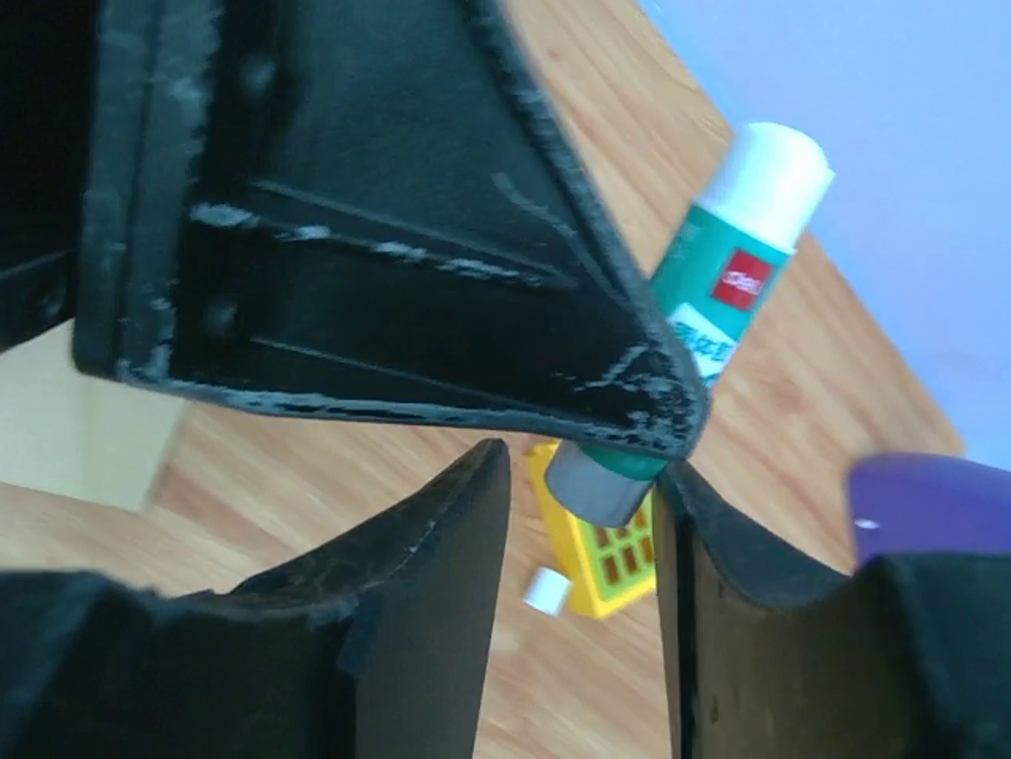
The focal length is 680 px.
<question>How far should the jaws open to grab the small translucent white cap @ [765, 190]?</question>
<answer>Close to 0.7 in.</answer>
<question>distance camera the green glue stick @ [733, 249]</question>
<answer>That's 4.2 in.</answer>
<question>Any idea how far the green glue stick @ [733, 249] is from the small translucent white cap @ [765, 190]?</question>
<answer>Roughly 0.4 in in a straight line.</answer>
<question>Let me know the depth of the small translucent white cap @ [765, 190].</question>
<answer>Maybe 4.1 in.</answer>
